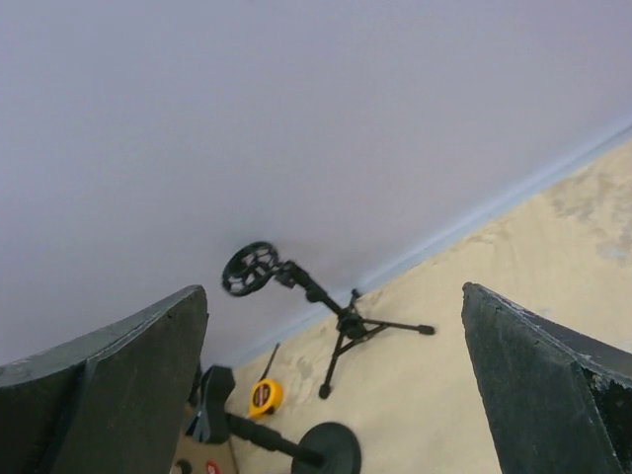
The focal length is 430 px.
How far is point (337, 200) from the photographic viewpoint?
2.080ft

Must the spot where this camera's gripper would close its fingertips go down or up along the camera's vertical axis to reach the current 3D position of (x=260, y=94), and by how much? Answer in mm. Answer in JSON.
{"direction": "up", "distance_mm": 200}

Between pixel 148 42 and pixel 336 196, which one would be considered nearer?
pixel 148 42

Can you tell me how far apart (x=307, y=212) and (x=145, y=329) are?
1.784 ft

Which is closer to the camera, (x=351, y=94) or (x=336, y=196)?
(x=351, y=94)

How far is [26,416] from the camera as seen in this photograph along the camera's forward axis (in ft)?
0.21

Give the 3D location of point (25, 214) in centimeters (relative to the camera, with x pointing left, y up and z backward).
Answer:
(39.6, 3.0, -59.8)

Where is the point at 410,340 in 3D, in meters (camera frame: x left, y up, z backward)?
(-0.136, -0.149, -0.611)

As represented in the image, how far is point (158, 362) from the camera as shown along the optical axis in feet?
0.36

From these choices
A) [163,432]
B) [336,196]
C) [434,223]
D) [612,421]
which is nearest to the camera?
[612,421]

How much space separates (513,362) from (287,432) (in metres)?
0.61

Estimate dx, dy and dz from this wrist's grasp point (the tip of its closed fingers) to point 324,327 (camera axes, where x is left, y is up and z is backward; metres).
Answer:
(-0.010, -0.127, -0.589)

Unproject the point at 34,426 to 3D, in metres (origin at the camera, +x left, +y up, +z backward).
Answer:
(0.042, -0.028, -0.065)

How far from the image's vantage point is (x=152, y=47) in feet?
1.57

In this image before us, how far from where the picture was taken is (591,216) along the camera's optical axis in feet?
1.79

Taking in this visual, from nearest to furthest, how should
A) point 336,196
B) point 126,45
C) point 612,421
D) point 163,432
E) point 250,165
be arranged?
point 612,421, point 163,432, point 126,45, point 250,165, point 336,196

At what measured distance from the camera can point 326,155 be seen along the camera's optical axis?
1.919ft

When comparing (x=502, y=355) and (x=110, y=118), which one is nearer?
(x=502, y=355)

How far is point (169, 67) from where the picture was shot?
494 millimetres

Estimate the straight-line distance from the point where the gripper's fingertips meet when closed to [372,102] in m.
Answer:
0.45

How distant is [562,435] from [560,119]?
0.62 metres

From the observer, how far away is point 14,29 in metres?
0.46

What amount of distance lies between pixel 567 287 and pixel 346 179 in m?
0.32

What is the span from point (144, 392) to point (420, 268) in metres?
0.61

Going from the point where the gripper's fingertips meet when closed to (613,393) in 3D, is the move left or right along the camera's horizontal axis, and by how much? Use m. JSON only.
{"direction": "right", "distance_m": 0.044}

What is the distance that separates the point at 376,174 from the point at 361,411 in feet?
1.10

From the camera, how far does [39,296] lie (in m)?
0.70
